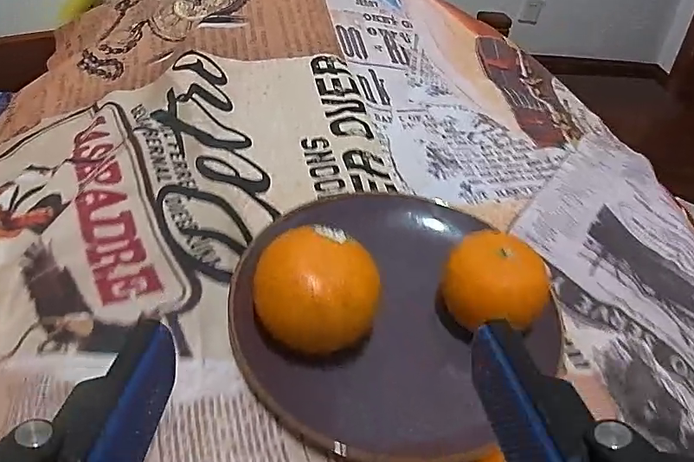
the large orange @ x=317, y=283 width across: 2.5 inches
the dark purple plate camera range: 10.2 inches
